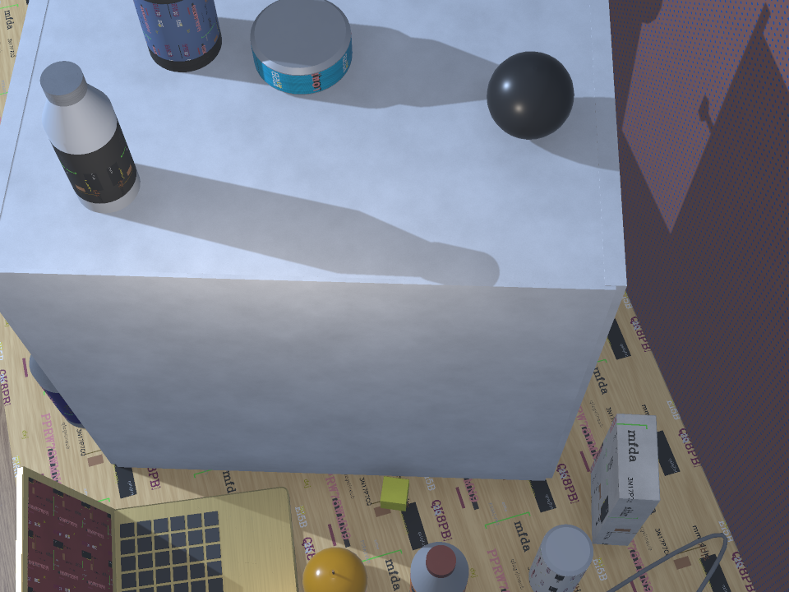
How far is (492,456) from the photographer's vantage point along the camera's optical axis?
124.0cm

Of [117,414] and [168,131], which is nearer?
[168,131]

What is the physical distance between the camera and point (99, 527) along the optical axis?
124.1 cm

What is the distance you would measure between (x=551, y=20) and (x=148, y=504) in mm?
712

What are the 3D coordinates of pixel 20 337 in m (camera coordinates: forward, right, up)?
(1.004, -0.333, -0.037)

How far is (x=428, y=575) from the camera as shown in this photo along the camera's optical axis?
1.131 metres

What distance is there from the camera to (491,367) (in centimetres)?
101.8

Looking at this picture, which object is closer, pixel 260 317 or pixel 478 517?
pixel 260 317

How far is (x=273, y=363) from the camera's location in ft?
3.372

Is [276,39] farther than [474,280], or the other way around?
[276,39]

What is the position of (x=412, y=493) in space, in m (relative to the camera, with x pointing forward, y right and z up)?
(1.304, 0.021, -0.229)

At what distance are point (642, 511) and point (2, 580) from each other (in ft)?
3.989

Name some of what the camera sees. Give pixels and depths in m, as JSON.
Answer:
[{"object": "can", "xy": [560, 560], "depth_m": 1.134}]

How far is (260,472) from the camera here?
4.320ft

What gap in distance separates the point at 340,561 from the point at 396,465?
0.431 ft

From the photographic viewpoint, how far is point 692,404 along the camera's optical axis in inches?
65.01

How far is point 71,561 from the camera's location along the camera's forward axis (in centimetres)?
116.7

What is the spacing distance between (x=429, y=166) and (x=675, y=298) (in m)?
0.784
